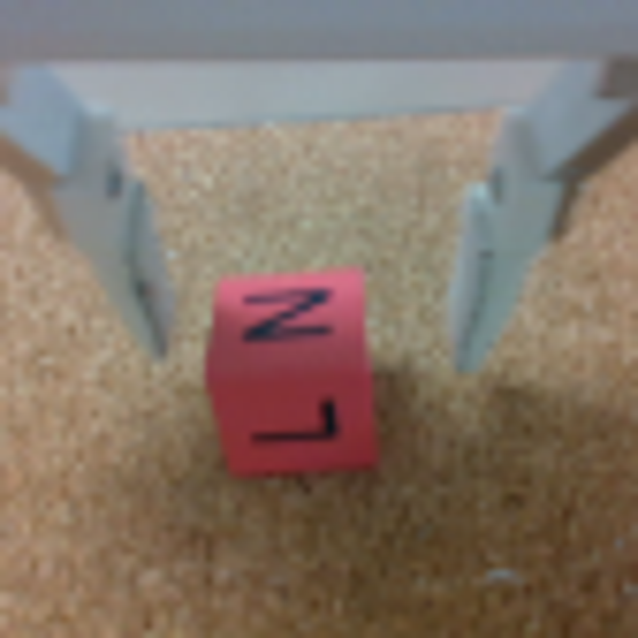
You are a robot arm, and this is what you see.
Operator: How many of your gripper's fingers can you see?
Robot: You can see two gripper fingers.
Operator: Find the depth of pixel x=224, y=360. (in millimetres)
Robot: Approx. 169 millimeters.
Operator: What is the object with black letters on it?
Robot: A pinkish-red block.
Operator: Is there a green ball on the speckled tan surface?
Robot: No, there is no green ball on the surface.
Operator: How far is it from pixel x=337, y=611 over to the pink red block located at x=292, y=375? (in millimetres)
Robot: Approx. 48 millimeters.
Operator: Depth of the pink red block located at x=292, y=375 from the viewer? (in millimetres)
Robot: Approx. 166 millimeters.
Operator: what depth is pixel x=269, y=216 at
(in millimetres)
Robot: Approx. 269 millimeters.
